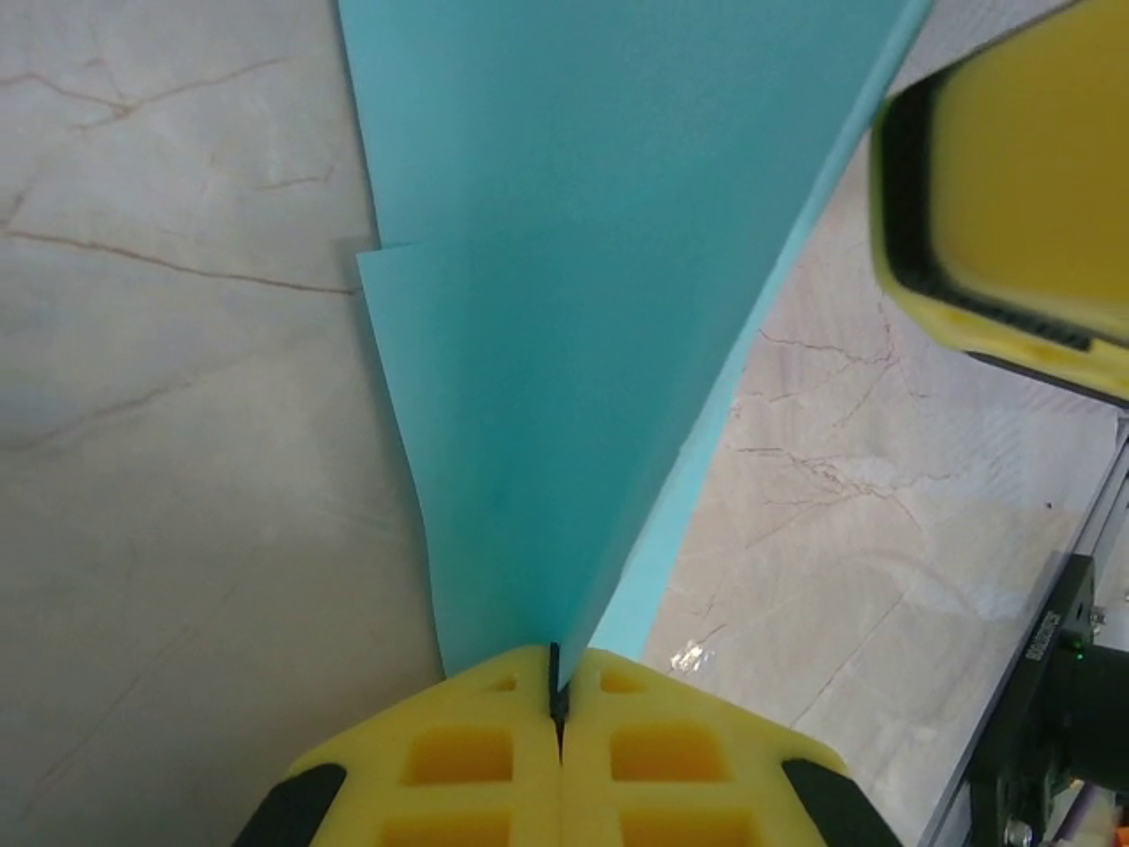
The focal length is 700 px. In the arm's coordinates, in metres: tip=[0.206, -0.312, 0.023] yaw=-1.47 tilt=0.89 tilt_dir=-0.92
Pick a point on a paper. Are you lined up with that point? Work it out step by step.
Paper: pixel (605, 175)
Spot straight below the gripper: (524, 674)
Gap right in the picture: about 0.000 m
Gap up in the picture: about 0.065 m
Picture right, in the arm's axes = (cos(yaw), sin(yaw)) = (cos(-1.47), sin(-1.47)) = (0.101, -0.995)
Picture up, in the arm's axes = (-sin(yaw), cos(yaw)) = (0.995, 0.101)
Move = gap right * picture right + gap up * picture up = 0.000 * (0.101, -0.995) + 0.065 * (0.995, 0.101) = (0.065, 0.007) m
New position = tip + move = (0.206, -0.312) + (0.065, 0.007) = (0.271, -0.305) m
Distance to move = sqrt(0.065^2 + 0.007^2) = 0.065 m
Lined up (within 0.02 m)? 0.065 >= 0.02, so no
